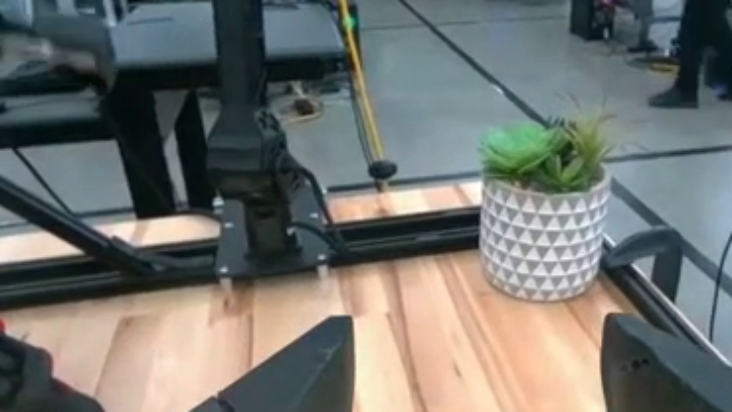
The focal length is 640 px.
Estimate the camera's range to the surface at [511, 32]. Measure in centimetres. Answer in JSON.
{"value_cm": 574.5}
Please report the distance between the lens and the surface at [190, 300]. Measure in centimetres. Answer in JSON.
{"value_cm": 71.1}
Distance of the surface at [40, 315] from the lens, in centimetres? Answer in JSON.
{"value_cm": 70.5}
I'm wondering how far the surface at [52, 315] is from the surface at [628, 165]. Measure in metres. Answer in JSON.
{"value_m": 2.886}
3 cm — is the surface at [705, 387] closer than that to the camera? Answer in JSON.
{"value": false}
